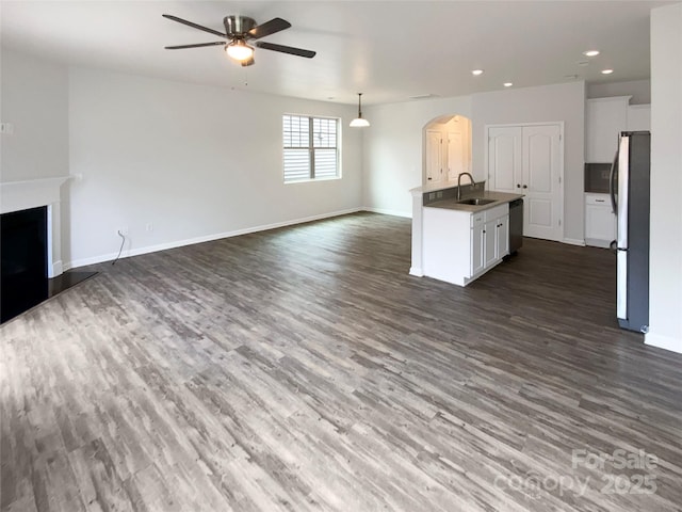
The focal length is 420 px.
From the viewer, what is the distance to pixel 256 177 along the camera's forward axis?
8133 millimetres

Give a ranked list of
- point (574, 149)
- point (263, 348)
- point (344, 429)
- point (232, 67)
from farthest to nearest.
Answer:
point (574, 149) > point (232, 67) > point (263, 348) > point (344, 429)

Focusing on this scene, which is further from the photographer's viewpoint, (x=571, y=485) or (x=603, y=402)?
(x=603, y=402)

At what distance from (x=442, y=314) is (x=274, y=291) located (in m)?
1.86

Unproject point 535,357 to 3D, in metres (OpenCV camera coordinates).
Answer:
(1.44, 0.75, 3.12)

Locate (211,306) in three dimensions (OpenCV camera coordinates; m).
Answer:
(-1.31, 0.51, 4.28)

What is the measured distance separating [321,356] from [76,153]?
467 centimetres

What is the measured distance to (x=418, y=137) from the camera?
9.27 metres

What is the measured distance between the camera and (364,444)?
2201 mm

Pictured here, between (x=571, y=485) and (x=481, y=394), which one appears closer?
(x=571, y=485)

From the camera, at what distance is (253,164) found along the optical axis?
803cm

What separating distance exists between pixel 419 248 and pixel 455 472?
3431mm

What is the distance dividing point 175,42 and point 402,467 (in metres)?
4.36

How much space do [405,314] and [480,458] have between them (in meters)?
2.00

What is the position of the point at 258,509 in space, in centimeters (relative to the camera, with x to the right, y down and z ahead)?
(-35, 107, 179)

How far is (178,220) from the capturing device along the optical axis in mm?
7012

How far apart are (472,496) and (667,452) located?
109 cm

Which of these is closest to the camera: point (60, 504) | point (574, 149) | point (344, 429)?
point (60, 504)

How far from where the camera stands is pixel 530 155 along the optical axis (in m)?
7.24

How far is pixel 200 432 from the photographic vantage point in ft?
7.57

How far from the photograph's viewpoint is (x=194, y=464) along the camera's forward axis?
6.75 feet

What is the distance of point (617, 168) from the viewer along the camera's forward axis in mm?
3570

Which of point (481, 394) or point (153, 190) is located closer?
point (481, 394)
